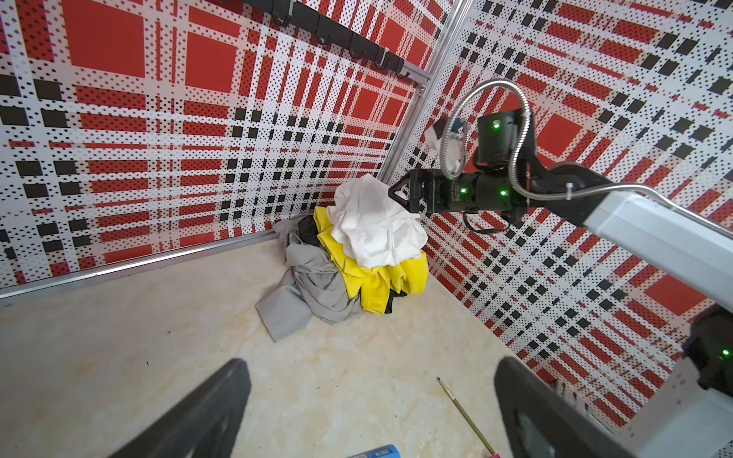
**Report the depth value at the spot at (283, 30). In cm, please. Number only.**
43.2

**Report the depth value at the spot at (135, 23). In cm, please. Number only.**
31.6

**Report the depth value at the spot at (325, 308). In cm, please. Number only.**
55.6

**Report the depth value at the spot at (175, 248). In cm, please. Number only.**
55.5

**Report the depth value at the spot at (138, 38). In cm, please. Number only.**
32.6

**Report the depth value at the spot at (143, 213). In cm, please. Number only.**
46.9

